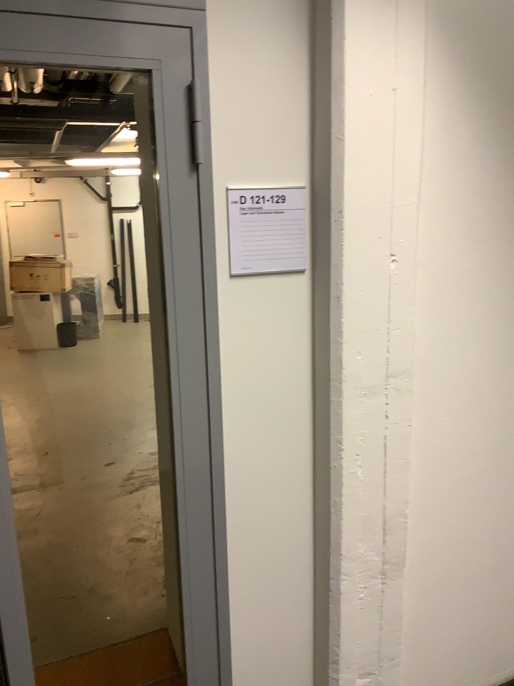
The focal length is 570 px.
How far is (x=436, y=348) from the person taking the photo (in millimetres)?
1604

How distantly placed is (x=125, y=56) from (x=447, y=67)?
801mm

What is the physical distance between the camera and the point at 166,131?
1344mm

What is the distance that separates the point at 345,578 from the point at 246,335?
76cm

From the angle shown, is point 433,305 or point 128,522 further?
point 128,522

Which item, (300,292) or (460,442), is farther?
(460,442)

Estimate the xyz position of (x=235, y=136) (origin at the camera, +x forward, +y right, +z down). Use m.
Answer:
(1.38, -0.05, -0.48)

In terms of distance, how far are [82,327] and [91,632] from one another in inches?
65.5

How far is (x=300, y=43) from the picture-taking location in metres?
1.39

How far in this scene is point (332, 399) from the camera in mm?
1495

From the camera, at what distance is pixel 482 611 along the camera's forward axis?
1.90 metres

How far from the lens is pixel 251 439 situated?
155 cm

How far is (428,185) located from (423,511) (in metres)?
0.95

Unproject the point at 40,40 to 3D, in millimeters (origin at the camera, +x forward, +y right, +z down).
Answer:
(1179, -447, -611)

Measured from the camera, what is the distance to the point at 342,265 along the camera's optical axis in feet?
4.66

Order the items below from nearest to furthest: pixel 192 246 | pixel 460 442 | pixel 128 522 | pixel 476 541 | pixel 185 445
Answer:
pixel 192 246 < pixel 185 445 < pixel 460 442 < pixel 476 541 < pixel 128 522

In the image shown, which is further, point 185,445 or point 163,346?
point 163,346

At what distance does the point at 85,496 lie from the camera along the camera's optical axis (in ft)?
13.3

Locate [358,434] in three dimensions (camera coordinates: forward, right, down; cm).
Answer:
(153, 28, 26)

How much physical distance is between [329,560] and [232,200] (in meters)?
1.03

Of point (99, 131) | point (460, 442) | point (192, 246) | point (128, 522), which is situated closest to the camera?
point (192, 246)

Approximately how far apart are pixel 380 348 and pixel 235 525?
0.63 m

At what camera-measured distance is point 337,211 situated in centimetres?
139
